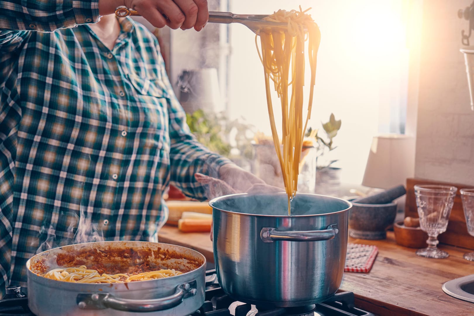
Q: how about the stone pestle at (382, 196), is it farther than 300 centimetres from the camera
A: No.
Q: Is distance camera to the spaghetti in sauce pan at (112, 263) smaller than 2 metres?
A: Yes.
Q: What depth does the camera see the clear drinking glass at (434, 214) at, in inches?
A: 59.8
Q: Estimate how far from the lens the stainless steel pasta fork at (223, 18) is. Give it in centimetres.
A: 111.2
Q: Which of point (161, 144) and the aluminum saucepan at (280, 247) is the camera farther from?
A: point (161, 144)
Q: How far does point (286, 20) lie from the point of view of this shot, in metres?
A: 1.208
